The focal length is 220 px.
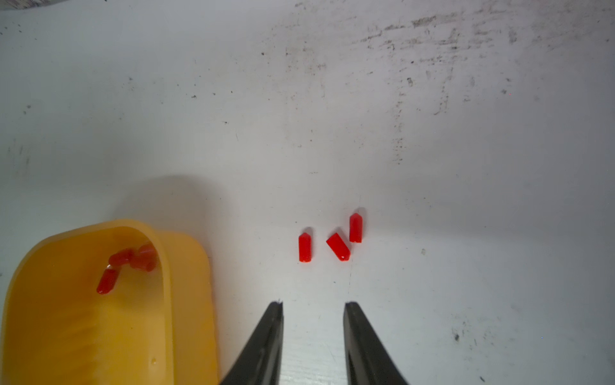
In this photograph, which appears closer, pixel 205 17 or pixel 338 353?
pixel 338 353

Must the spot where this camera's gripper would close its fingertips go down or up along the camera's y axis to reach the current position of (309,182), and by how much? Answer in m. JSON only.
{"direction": "up", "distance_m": 0.059}

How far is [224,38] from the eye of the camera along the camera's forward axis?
0.899 ft

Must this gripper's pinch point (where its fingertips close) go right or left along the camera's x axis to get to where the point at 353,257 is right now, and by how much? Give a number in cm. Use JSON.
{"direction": "right", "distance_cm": 4.0}

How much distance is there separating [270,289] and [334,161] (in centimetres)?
13.1

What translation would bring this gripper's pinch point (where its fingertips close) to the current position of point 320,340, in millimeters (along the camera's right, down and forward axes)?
(10, 71, 95)

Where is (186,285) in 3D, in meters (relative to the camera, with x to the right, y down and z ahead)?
(-0.100, 0.072, 0.177)

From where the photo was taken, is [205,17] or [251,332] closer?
[251,332]

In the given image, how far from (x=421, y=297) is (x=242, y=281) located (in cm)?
16.2

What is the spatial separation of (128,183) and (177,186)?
68 mm

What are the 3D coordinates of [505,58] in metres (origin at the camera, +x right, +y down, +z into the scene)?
(0.188, -0.118, 0.205)

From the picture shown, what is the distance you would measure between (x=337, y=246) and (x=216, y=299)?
130 millimetres

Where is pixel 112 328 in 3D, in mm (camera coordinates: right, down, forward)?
(-207, 135, 228)

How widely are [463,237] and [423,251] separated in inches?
1.37

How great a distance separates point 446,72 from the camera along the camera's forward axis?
21.2cm

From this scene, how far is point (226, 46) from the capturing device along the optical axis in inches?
10.67

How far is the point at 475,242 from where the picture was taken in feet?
0.597

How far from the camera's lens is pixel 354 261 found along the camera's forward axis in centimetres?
19.6

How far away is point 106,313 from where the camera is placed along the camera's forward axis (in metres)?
0.232

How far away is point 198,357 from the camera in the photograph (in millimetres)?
175

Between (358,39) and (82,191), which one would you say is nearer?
(358,39)

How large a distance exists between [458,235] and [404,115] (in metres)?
0.113

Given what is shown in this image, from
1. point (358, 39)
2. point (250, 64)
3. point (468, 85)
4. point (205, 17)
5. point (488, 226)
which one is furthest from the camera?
point (205, 17)

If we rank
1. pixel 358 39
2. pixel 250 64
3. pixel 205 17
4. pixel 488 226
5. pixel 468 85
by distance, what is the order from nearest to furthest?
1. pixel 488 226
2. pixel 468 85
3. pixel 358 39
4. pixel 250 64
5. pixel 205 17

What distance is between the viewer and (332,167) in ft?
0.710

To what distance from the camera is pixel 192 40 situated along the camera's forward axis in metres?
0.283

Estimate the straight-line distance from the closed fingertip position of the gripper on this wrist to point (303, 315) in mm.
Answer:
115
